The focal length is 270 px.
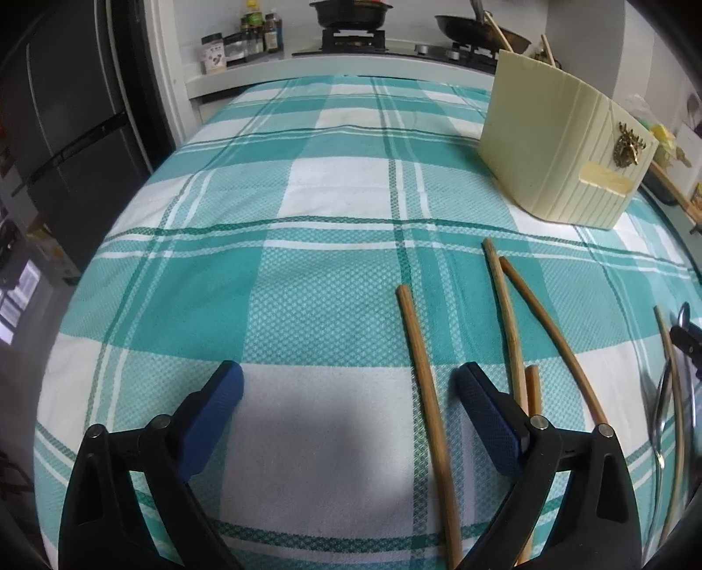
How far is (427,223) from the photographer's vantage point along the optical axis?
166mm

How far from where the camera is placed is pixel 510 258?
150 mm

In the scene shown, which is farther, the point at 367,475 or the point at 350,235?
the point at 350,235

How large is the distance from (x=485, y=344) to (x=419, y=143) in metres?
0.215

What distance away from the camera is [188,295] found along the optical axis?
0.133m

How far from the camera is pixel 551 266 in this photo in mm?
147

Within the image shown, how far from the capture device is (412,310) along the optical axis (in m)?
0.126

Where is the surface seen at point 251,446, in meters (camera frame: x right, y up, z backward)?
(-0.039, -0.063, -0.091)

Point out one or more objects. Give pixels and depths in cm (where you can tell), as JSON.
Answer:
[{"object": "cream utensil holder", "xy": [566, 145]}, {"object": "dark fridge", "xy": [66, 131]}, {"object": "teal plaid cloth", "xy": [306, 197], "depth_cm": 18.1}]

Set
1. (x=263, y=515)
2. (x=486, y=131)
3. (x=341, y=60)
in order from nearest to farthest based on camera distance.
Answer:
(x=263, y=515)
(x=486, y=131)
(x=341, y=60)

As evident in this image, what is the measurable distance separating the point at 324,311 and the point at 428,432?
73 millimetres

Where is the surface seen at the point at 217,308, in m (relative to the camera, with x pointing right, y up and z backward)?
(-0.068, -0.009, -0.129)

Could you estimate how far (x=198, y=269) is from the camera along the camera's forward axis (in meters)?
0.144

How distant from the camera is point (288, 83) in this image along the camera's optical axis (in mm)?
424

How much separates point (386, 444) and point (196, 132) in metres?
0.419

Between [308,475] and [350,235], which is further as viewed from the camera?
[350,235]

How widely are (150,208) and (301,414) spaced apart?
0.696ft

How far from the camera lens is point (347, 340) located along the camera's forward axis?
0.120 meters
